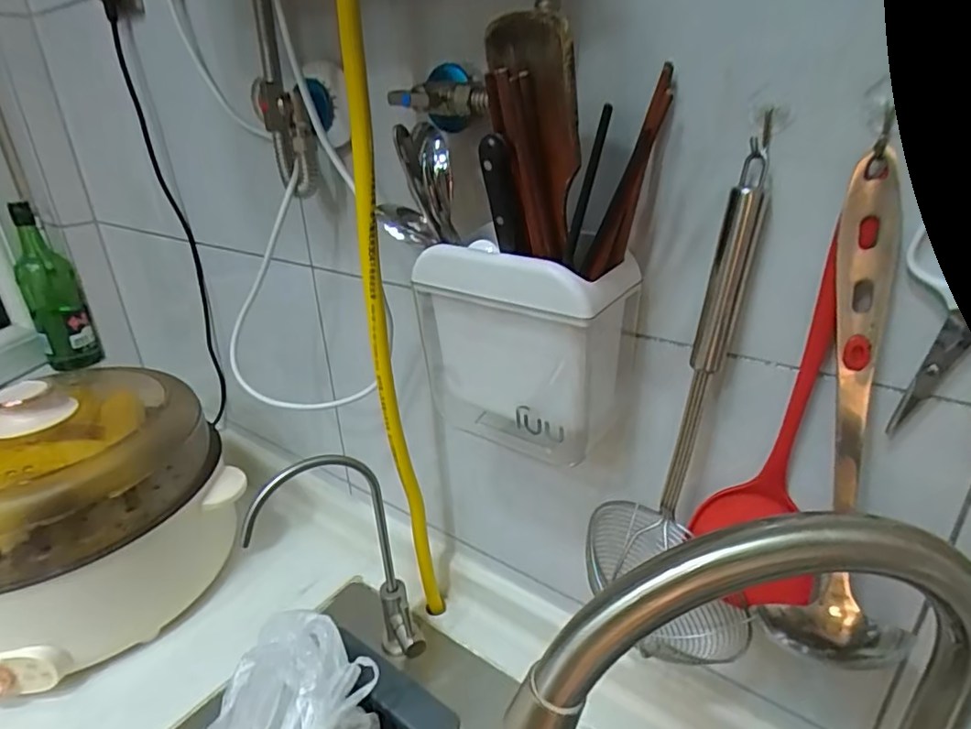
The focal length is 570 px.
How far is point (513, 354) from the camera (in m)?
0.391
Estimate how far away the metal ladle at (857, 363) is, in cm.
33.2
